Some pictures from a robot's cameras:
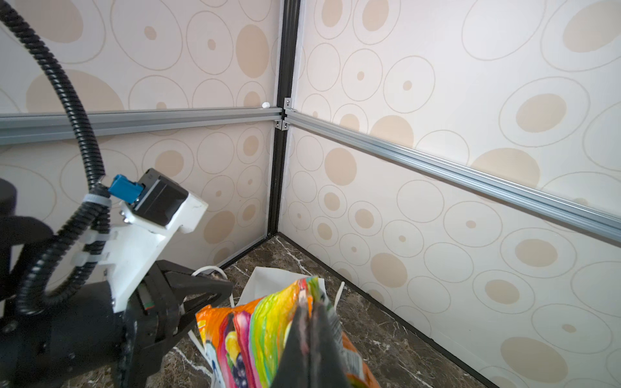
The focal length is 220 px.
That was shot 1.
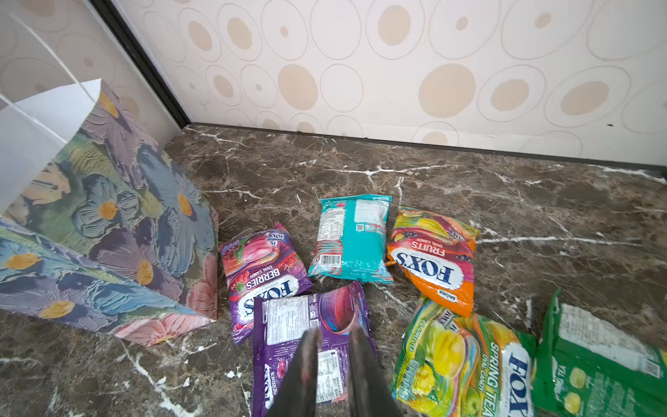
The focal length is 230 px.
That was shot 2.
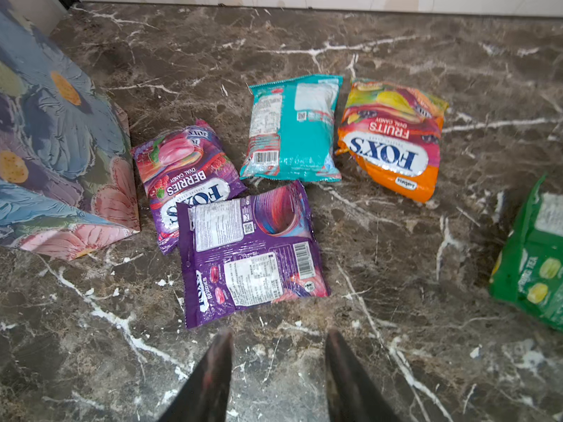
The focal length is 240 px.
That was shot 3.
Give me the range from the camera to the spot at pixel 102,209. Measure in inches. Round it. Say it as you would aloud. Eleven inches.
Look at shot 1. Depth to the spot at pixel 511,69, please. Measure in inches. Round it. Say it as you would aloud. Fifteen inches.
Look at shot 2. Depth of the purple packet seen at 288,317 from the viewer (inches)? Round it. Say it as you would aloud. Thirteen inches.
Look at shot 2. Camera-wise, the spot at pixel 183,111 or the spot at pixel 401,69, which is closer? The spot at pixel 401,69.
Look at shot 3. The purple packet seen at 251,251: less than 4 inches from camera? No.
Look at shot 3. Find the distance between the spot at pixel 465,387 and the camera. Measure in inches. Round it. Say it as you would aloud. Nine inches.
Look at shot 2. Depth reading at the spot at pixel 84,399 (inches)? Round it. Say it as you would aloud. Thirteen inches.
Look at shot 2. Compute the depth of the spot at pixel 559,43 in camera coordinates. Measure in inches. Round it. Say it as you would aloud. Fourteen inches.
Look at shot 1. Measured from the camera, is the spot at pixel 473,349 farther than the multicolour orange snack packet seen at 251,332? Yes.
